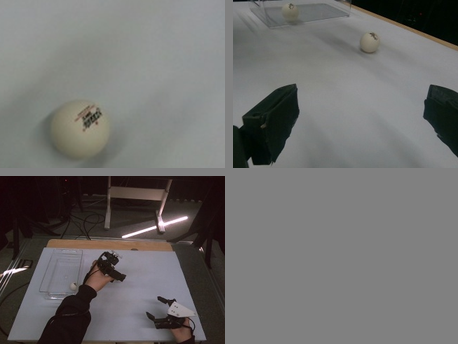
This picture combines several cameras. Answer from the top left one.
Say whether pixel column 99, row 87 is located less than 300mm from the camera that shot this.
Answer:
Yes.
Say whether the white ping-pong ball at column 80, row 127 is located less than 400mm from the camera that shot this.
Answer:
Yes.
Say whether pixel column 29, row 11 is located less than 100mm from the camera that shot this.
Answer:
No.
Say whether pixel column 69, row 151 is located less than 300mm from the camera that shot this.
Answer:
Yes.
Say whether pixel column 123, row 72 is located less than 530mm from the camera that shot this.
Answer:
Yes.
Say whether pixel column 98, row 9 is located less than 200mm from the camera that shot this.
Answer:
No.
